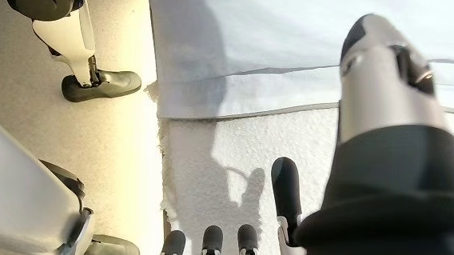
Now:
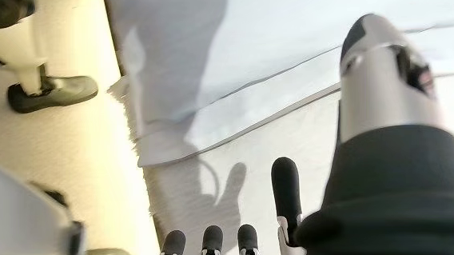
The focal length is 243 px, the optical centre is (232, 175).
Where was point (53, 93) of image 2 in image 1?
[102, 85]
